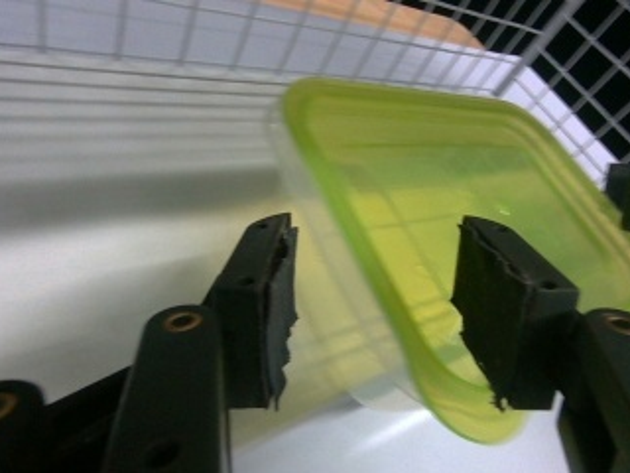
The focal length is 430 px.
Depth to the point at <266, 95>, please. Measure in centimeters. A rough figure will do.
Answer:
I'd say 21cm.
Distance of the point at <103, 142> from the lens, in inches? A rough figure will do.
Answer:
It's about 6in away.
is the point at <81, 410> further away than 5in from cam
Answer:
no
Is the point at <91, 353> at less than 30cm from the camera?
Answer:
yes
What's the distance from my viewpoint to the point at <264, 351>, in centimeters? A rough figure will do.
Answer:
It's about 8cm away.
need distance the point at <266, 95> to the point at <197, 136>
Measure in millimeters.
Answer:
About 52mm.
